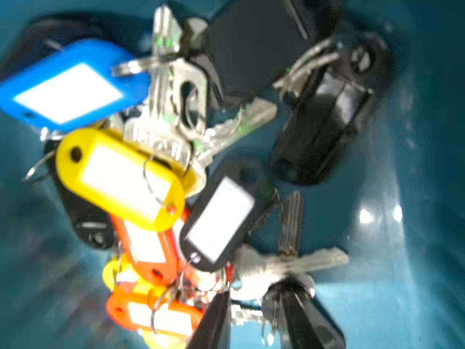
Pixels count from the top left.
- If you removed whichever of the black-fob key at <234, 199> or the yellow-tagged key at <100, 166> is further right in the image, which would remain?
[1] the black-fob key
[2] the yellow-tagged key
- [2]
- If the yellow-tagged key at <100, 166> is the target, which direction of camera turn would worsen the aim, right or left?
[1] right
[2] left
- [1]
